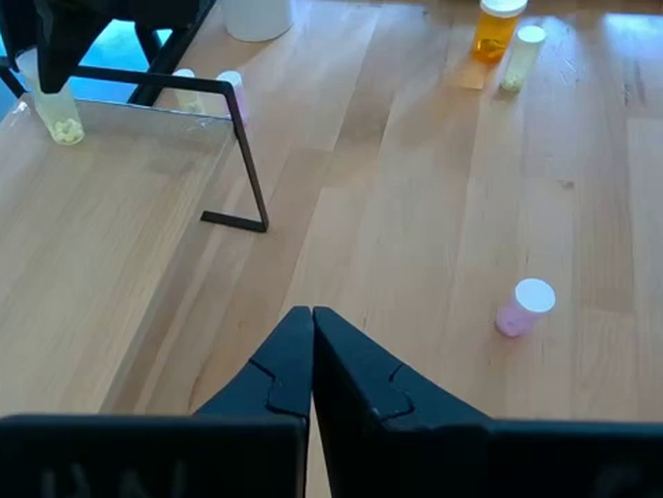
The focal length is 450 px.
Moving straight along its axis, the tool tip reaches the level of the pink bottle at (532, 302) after 7.4 inches.
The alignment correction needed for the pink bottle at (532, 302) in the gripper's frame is 6.8 inches to the right and 3.3 inches down.
